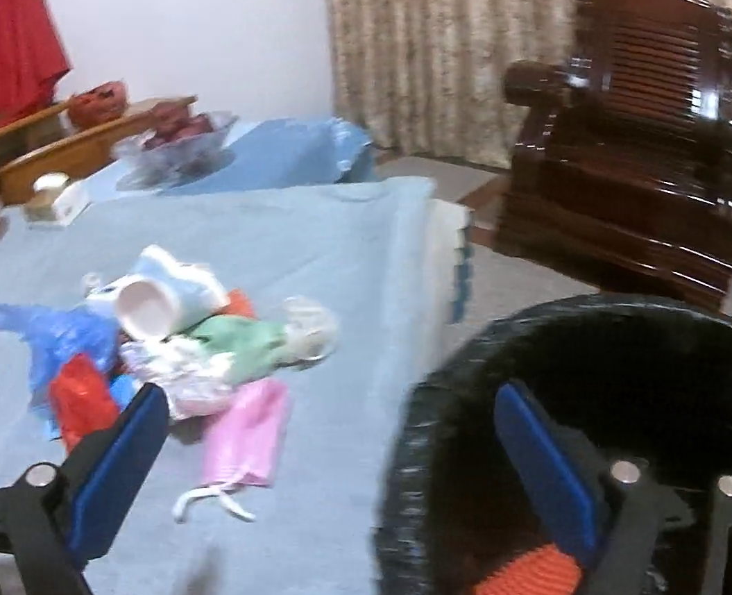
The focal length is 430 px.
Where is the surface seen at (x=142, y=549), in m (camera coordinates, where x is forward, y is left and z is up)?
(0.190, 0.124, -0.149)

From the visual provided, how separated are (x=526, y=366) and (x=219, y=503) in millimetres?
227

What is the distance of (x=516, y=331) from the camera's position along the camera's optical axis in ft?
0.955

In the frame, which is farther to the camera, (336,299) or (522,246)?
(522,246)

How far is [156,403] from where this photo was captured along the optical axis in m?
0.100

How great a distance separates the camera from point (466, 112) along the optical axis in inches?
82.15

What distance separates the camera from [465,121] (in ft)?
6.917

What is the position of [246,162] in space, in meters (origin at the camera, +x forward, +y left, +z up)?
(0.795, 0.236, 0.268)

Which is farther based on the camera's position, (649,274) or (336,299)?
(649,274)

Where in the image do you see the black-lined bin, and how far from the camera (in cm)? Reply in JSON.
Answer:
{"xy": [609, 339], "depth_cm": 30.3}

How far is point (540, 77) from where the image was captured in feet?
3.443

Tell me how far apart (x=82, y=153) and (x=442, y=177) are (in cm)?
163.3

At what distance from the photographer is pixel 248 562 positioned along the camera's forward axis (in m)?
0.188

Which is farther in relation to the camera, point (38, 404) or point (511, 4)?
point (511, 4)

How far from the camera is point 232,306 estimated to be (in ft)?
1.130

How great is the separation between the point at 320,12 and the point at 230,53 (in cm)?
73.6

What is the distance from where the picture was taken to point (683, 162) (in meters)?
1.154

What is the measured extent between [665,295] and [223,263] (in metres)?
1.231

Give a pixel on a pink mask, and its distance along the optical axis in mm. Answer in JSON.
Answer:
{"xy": [250, 430], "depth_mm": 245}
